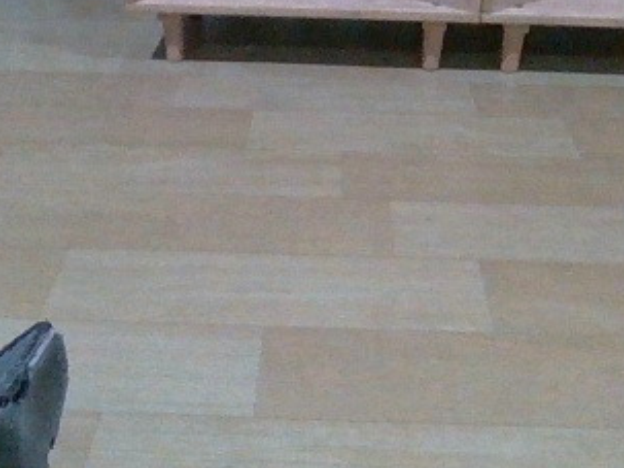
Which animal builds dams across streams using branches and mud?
Beavers build dams across streams using branches and mud.
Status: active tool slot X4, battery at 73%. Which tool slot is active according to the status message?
The active tool slot is X4.
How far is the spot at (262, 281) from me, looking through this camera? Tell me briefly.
93.5 centimetres, roughly.
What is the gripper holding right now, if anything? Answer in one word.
Nothing
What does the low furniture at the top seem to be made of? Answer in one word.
Wood
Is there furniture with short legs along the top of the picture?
Yes, a low piece of furniture on short legs stands along the top.
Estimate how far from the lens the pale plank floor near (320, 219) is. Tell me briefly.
Around 103.5 centimetres.
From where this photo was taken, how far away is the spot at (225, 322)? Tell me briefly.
Estimated at 87.7 centimetres.
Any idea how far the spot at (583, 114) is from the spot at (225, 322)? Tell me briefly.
About 72.4 centimetres apart.
